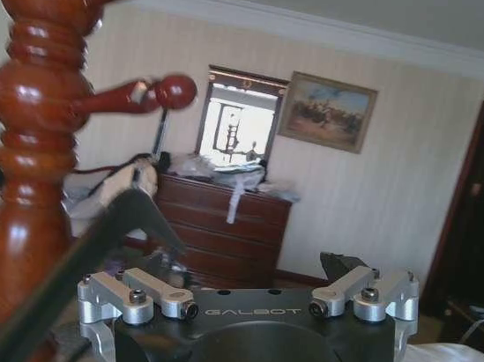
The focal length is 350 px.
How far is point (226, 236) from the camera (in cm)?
299.8
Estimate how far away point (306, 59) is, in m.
3.25
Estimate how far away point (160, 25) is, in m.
3.27
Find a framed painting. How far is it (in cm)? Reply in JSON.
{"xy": [326, 113], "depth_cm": 329.7}
